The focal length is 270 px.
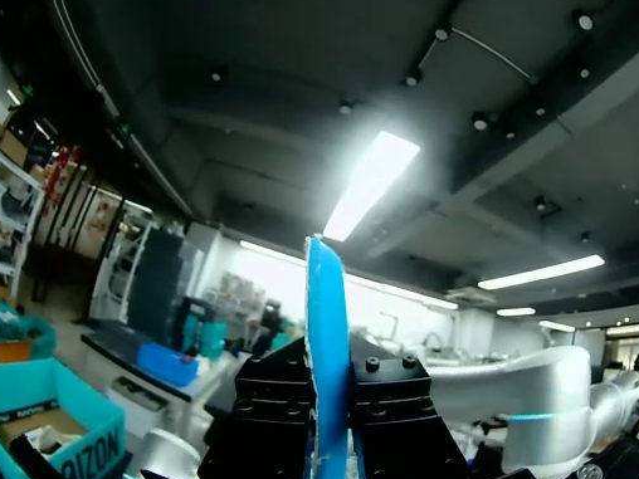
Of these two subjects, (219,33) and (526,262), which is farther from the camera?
(526,262)

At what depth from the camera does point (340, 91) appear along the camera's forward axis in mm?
2028

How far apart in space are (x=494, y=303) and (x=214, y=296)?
18.816ft

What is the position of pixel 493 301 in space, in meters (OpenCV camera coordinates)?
(3.679, 1.316, 4.669)

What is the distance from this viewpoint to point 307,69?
6.195 ft

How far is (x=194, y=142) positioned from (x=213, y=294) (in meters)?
2.742

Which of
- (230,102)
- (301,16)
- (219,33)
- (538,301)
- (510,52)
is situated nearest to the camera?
(510,52)

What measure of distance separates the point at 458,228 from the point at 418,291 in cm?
195.1

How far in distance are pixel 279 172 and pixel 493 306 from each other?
5.127 m

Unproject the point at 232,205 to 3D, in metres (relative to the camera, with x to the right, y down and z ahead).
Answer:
(-1.650, -0.638, 4.813)

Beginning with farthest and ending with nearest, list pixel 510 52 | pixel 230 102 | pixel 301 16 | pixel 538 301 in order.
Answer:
pixel 538 301 → pixel 230 102 → pixel 301 16 → pixel 510 52

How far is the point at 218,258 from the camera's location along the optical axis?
192.69 inches

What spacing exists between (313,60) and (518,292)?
5215mm

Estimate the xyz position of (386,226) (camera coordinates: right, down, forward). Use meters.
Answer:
(0.978, -0.183, 3.792)

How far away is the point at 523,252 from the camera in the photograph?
297.9 centimetres

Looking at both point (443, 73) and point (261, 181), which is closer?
point (443, 73)

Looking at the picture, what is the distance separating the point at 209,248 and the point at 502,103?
16.009ft

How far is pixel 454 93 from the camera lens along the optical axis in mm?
1639

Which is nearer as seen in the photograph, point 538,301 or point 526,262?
point 526,262

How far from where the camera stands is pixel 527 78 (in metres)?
1.179

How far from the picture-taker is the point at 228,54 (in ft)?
6.078

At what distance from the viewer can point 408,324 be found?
4.738m

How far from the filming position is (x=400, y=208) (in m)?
3.361
